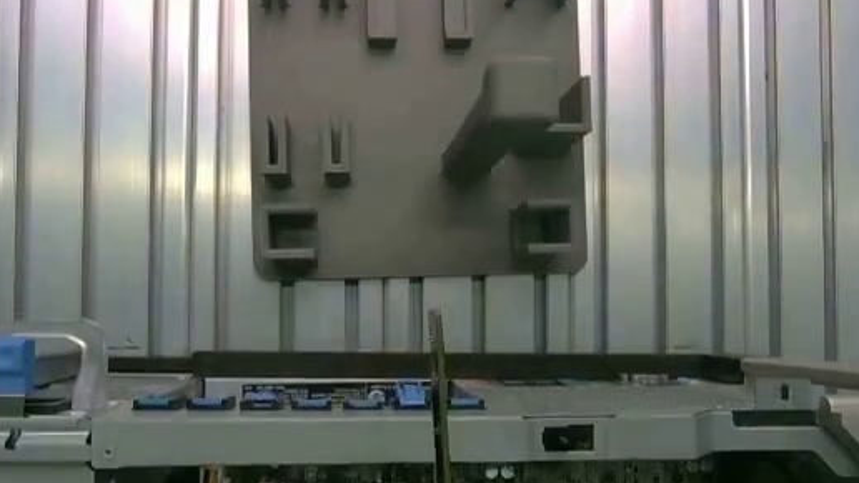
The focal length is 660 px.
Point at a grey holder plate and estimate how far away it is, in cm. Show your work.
Location: (420, 92)
Endpoints: (251, 104), (588, 95)
Span in the image = √((588 - 251)² + (104 - 95)²) = 337 px
Real span ≈ 20.1 cm
Distance from the camera = focal length × real span / span in the image = 660 × 20.1 / 337 = 39.4 cm
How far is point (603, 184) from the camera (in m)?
0.425
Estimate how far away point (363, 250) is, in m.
0.404
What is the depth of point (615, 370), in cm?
40.1
